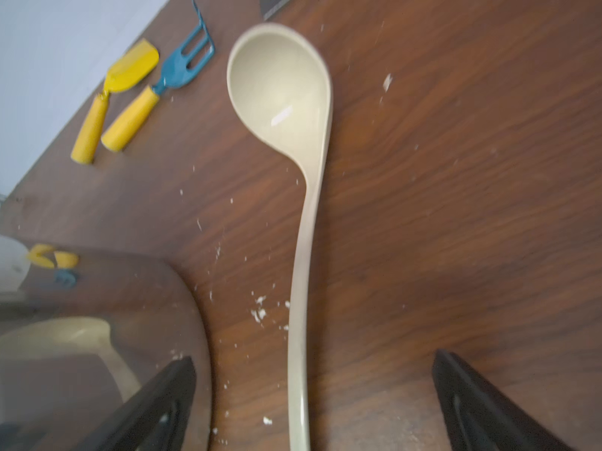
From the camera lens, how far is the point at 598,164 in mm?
117

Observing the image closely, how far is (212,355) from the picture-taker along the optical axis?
0.692 feet

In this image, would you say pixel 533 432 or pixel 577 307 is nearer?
pixel 533 432

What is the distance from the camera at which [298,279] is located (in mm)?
167

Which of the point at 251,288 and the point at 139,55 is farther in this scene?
the point at 139,55

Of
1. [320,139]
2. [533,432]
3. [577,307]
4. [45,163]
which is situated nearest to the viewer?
[533,432]

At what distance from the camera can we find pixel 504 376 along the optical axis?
0.392ft

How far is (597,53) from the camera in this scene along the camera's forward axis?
125mm

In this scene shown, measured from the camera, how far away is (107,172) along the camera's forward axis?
38.5 cm

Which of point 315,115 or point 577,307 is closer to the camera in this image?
point 577,307

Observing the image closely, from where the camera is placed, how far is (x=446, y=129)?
0.154m

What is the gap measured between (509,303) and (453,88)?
12.0 centimetres

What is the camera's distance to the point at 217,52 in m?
0.299

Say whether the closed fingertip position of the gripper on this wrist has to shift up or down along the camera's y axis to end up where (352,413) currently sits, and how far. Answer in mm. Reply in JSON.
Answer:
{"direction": "down", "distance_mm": 53}

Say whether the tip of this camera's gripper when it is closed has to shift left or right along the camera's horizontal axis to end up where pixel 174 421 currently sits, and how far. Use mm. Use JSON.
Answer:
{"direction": "left", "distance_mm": 45}

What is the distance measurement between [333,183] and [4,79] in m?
0.676

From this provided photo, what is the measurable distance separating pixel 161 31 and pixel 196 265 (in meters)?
0.374

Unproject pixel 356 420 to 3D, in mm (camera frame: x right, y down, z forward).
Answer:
(33, 107, 148)

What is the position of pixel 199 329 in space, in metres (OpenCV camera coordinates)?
(-0.083, 0.080, 0.209)

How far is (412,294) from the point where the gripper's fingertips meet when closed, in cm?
8.2

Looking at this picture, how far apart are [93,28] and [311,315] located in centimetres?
57.8

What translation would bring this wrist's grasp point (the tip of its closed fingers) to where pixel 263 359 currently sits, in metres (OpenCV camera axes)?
(-0.029, 0.041, 0.091)

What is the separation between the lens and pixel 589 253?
0.113 meters

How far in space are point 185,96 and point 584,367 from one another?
396 millimetres

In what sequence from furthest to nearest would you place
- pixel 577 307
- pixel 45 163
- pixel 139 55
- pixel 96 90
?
1. pixel 45 163
2. pixel 96 90
3. pixel 139 55
4. pixel 577 307

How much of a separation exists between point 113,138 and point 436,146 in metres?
0.395

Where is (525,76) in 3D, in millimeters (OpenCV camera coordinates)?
(124, -77, 139)
